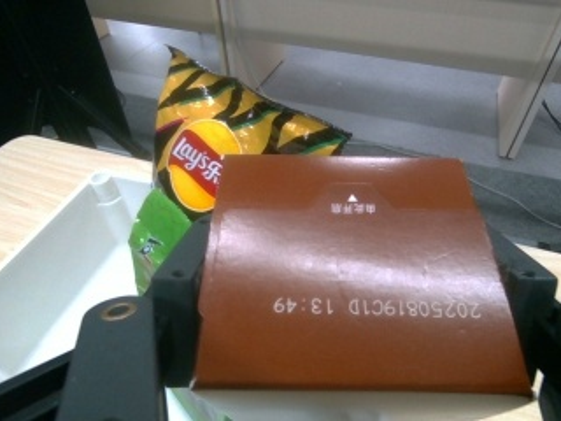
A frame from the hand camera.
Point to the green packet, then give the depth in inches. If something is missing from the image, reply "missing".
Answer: (153, 241), 8.9 inches
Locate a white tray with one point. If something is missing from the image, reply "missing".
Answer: (27, 281)
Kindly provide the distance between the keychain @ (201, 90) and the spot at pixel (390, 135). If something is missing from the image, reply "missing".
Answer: missing
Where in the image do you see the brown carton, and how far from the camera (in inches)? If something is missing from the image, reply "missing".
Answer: (351, 290), 2.8 inches
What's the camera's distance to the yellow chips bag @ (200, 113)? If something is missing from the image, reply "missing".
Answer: 9.4 inches
